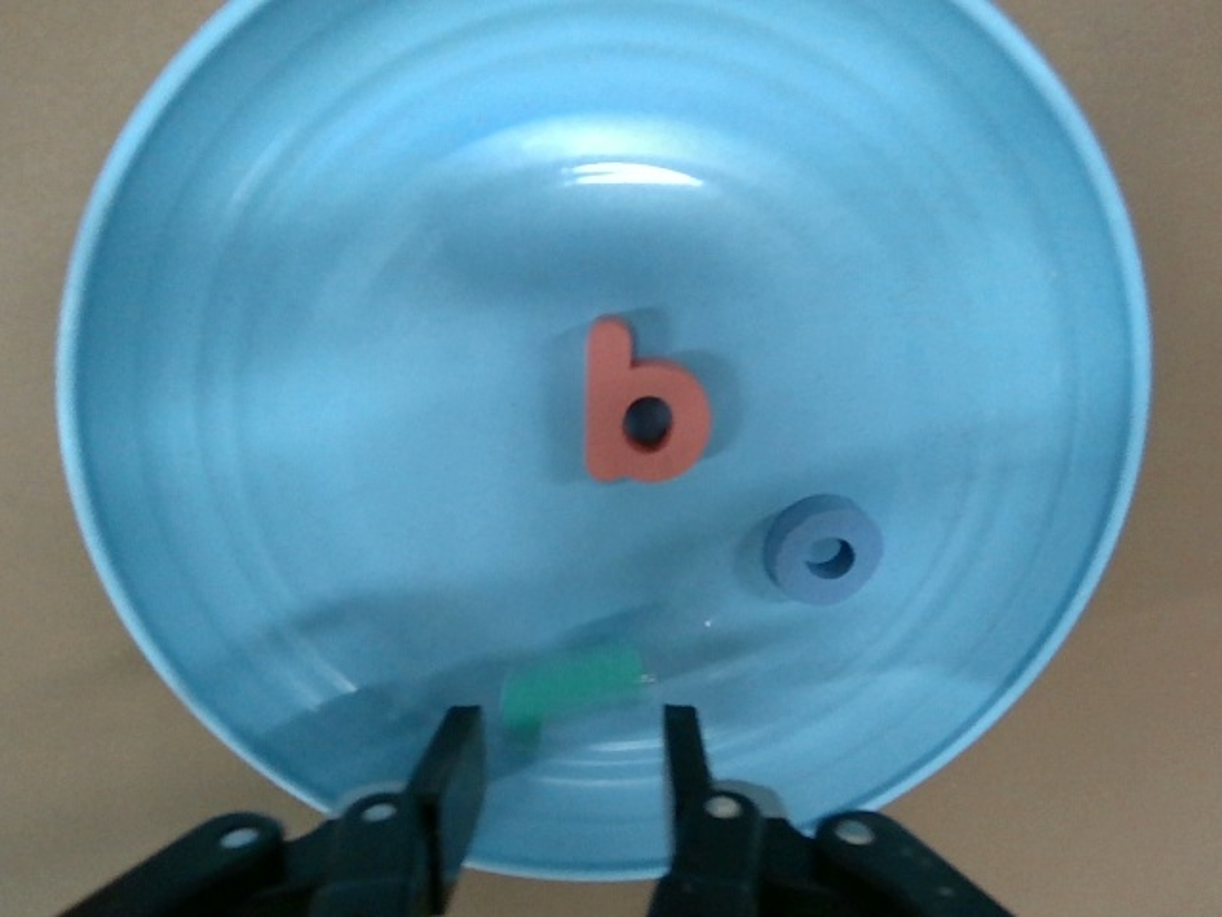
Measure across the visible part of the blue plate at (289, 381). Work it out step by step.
Real span ≈ 19.3 cm
Opposite edges: (62, 440), (1142, 440)
Span in the image = 1142 - 62 = 1080 px
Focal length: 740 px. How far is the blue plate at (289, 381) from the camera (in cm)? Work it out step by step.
Distance = focal length × real span / span in the image = 740 × 19.3 / 1080 = 13.2 cm
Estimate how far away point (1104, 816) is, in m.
0.208
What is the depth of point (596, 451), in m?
0.146
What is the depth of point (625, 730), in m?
0.178
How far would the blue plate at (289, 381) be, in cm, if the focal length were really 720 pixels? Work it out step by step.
Distance = focal length × real span / span in the image = 720 × 19.3 / 1080 = 12.9 cm
